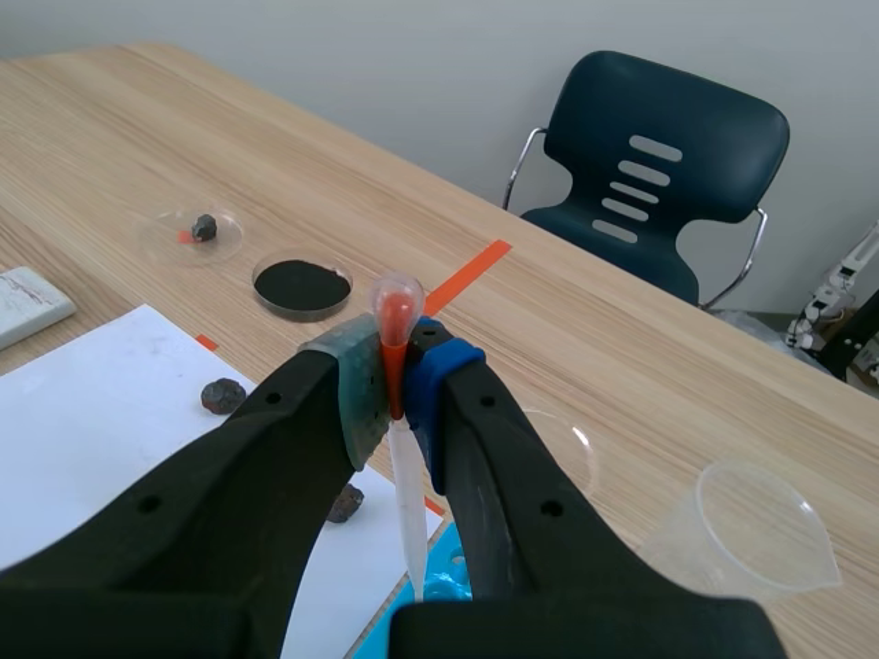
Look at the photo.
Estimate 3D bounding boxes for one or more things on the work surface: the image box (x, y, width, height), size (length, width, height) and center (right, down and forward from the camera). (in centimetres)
- clear plastic beaker: [637, 460, 205, 143]; [7.7, 7.1, 9.8]; [16.8, 13.8, 32.1] cm

